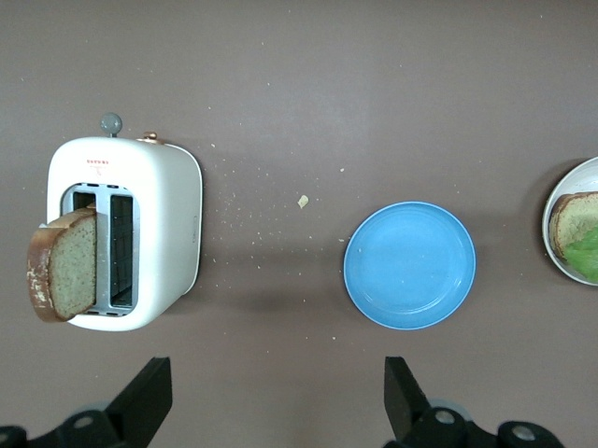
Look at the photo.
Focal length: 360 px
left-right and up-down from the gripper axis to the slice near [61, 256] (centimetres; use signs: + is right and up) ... -22.3, 1.9
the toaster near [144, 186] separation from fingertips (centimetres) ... 29.8
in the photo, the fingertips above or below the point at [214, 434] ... above
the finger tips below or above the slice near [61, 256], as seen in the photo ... below
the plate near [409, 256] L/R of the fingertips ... right
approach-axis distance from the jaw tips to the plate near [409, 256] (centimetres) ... 39.4
